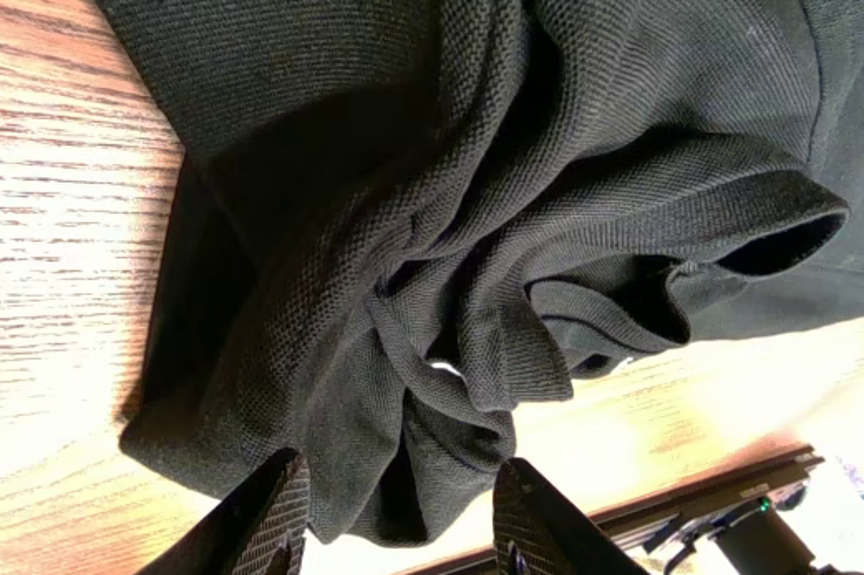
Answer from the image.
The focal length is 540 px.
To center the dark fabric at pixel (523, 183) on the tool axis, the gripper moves 2.5 cm right and 4.3 cm up.
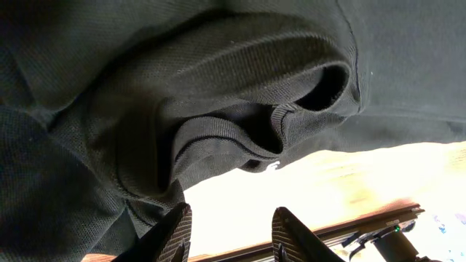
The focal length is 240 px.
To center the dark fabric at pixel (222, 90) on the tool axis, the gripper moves 0.3 cm left and 4.7 cm up.
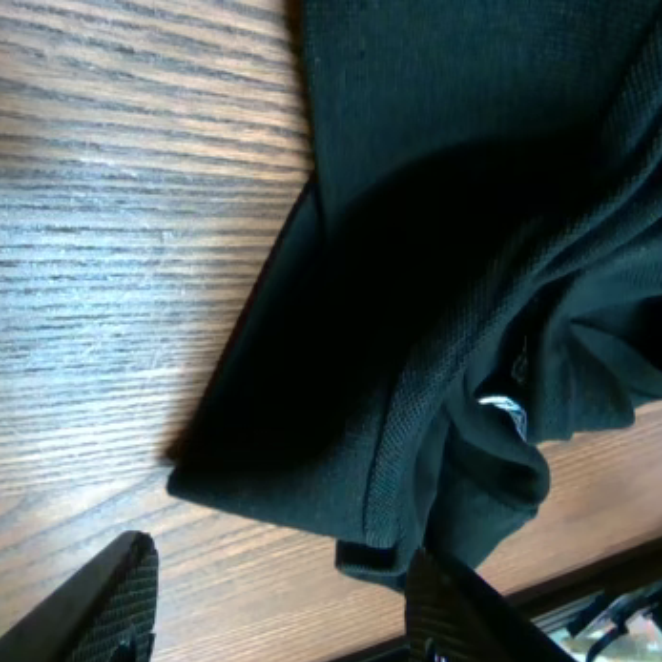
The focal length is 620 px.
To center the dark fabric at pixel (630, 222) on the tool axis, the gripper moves 7.0 cm right and 4.0 cm up.
